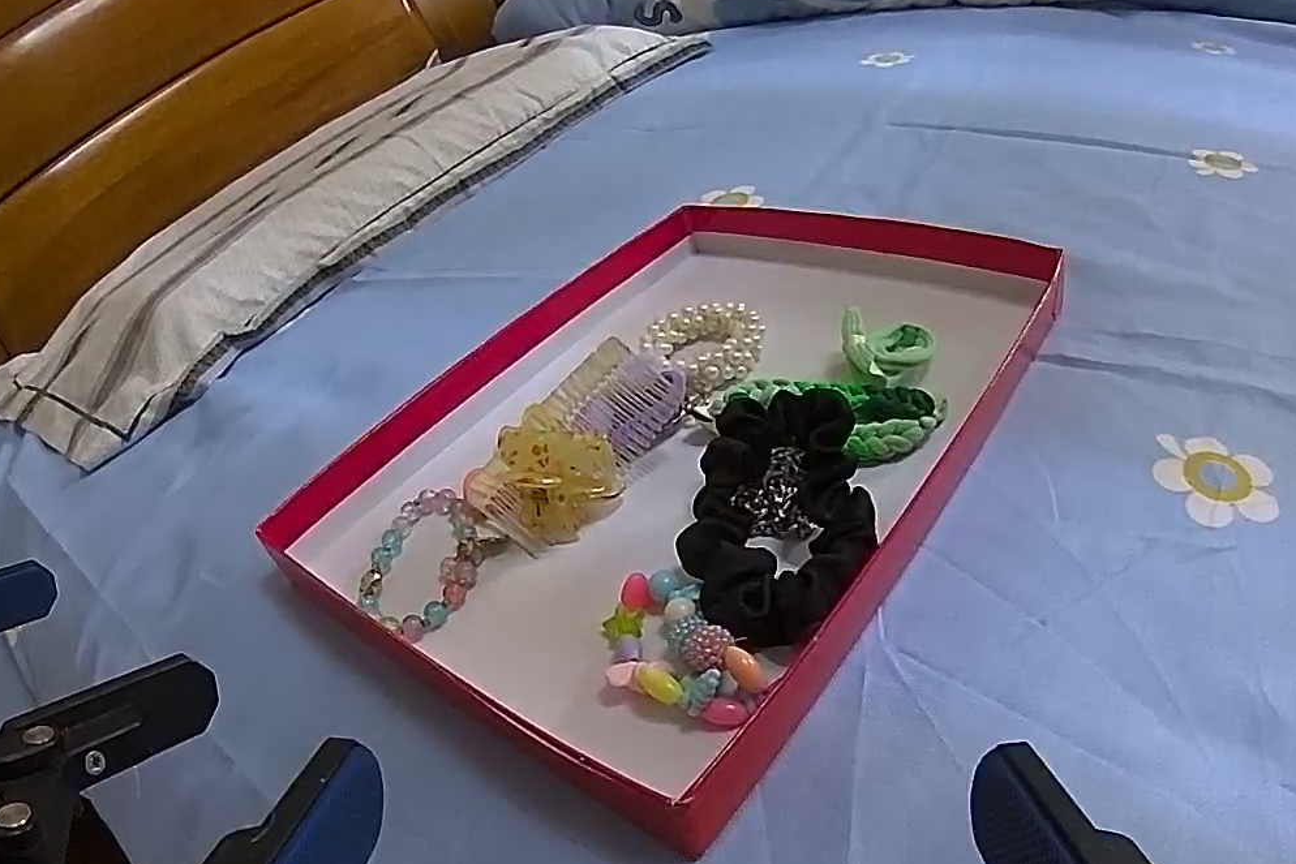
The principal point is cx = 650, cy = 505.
Camera-frame coordinates of the black scrunchie (x right, y up, z backward), in inches?
Answer: [1.0, -0.8, -8.4]
